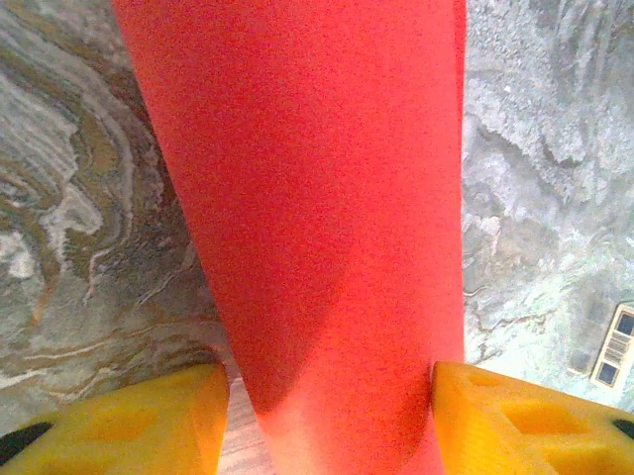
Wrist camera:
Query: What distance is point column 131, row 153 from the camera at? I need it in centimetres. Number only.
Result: 6.9
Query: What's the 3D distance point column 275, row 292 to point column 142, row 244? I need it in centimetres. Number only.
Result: 2.7
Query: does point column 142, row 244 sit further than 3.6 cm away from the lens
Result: yep
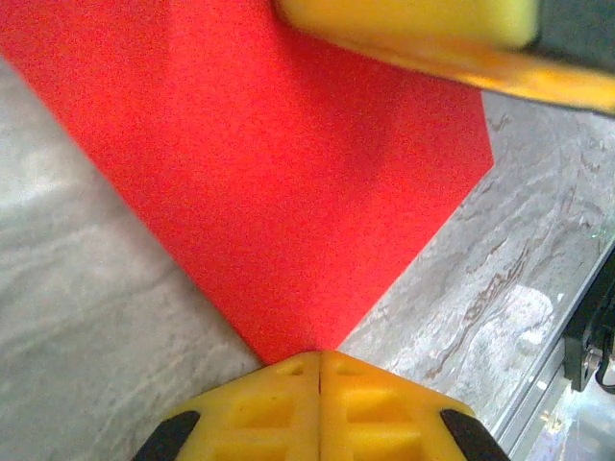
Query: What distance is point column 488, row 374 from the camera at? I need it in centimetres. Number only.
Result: 17.0
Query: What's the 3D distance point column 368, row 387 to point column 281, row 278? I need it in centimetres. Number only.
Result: 2.8
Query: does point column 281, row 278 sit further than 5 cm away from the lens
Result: yep
